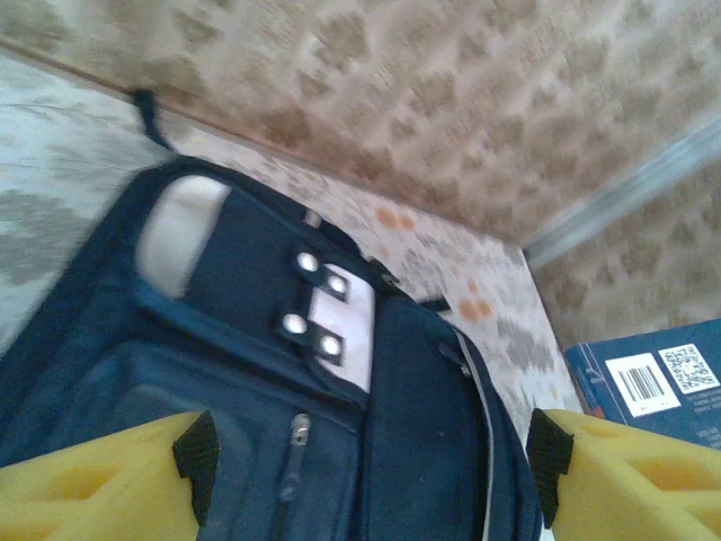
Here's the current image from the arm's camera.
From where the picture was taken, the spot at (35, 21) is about 0.43 m away.
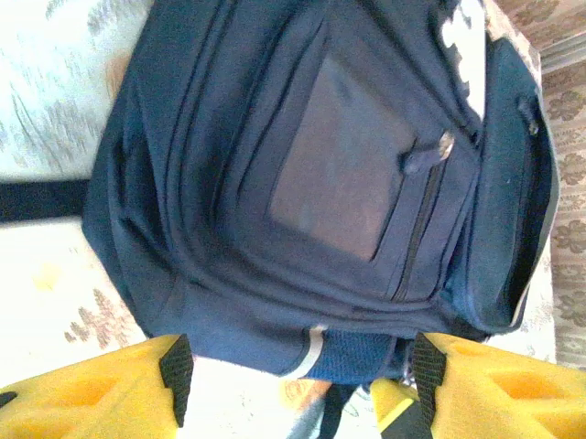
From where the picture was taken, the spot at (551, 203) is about 0.32 m away.
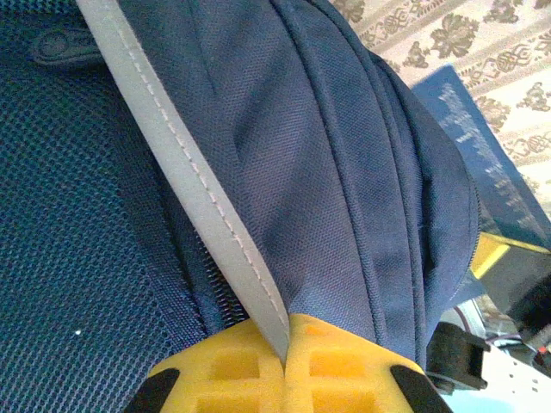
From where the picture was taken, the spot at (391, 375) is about 0.06 m away.
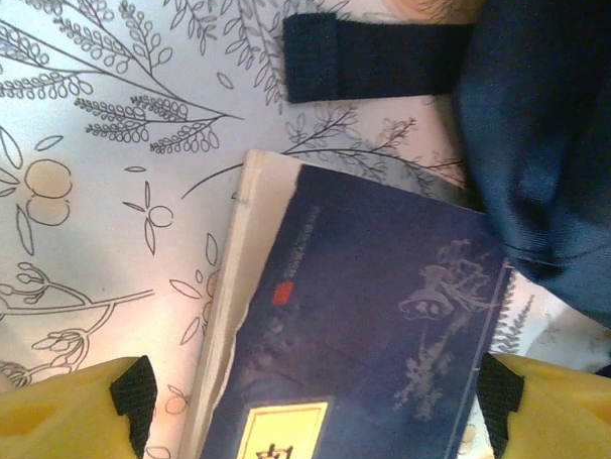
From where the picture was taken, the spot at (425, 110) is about 0.15 m away.
